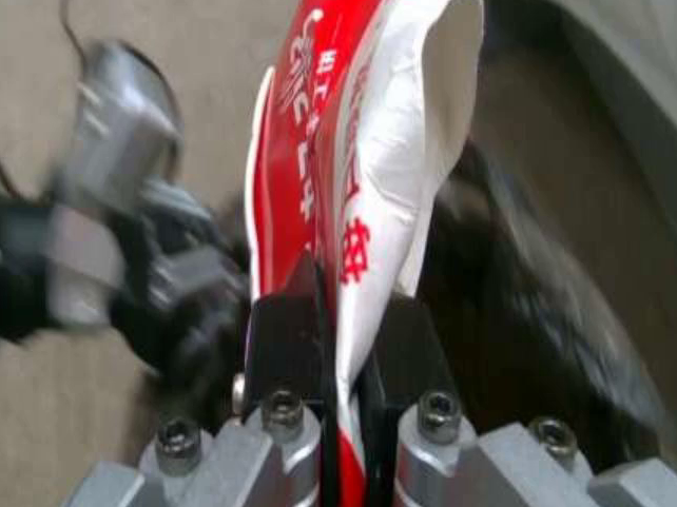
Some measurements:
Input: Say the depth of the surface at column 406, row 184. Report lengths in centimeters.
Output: The surface at column 406, row 184 sits about 11.8 centimeters away.
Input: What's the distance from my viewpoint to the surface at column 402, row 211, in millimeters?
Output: Estimated at 118 millimeters.
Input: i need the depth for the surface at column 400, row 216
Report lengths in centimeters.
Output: Maybe 11.8 centimeters.
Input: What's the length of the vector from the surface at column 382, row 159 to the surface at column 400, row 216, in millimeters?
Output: ~10 millimeters
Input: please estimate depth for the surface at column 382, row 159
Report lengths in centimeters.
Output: The depth is 11.7 centimeters.
